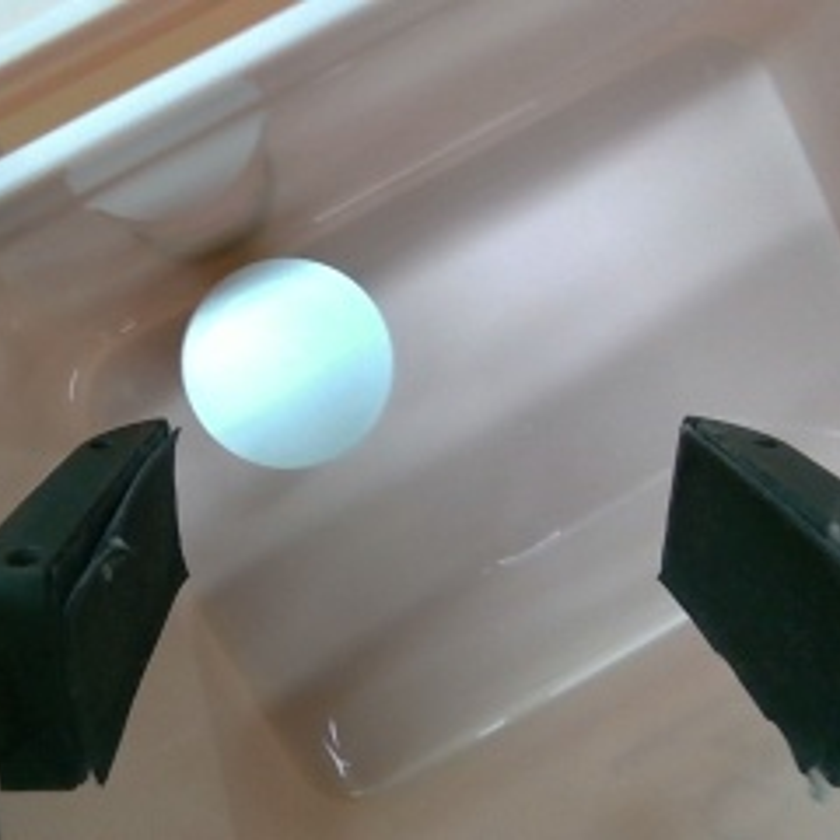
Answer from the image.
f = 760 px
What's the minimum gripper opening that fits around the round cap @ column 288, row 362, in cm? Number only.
4.0

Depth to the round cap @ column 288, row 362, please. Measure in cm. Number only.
14.2

